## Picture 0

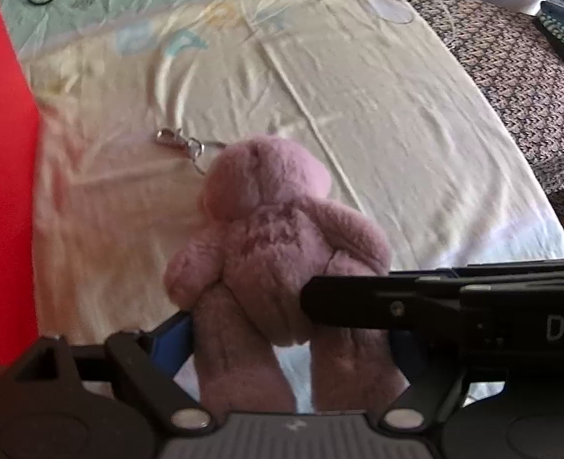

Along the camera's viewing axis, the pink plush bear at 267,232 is fifteen centimetres out.
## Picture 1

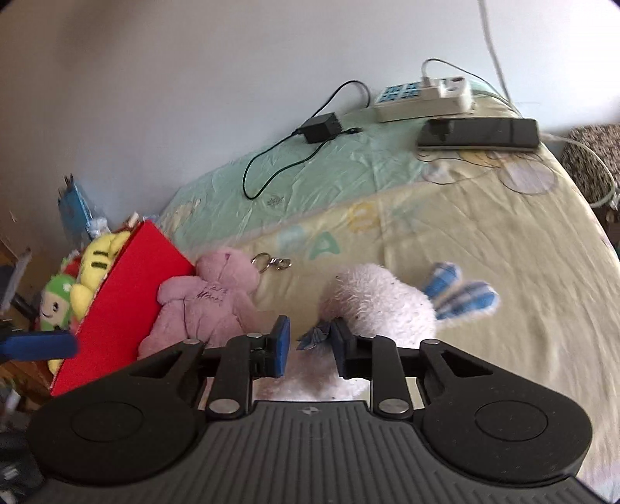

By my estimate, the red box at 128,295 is twenty-two centimetres from the camera.
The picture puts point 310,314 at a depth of twenty-five centimetres.
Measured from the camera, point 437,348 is eight centimetres away.
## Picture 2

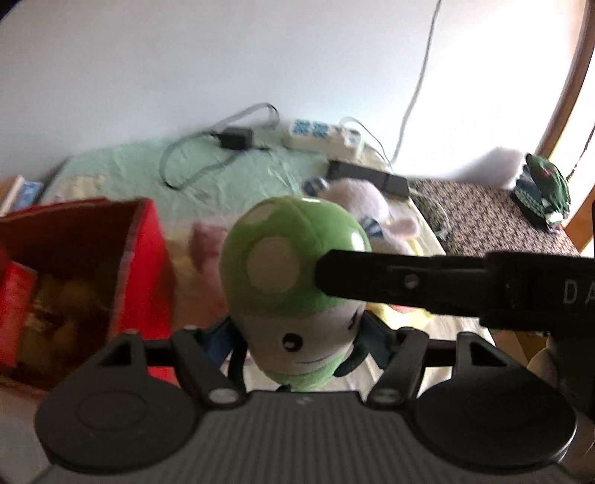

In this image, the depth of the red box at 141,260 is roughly twenty centimetres.
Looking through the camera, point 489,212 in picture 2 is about seventy-six centimetres away.
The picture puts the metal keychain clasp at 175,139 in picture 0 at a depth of twenty-four centimetres.
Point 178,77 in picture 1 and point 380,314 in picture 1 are sixty-six centimetres apart.
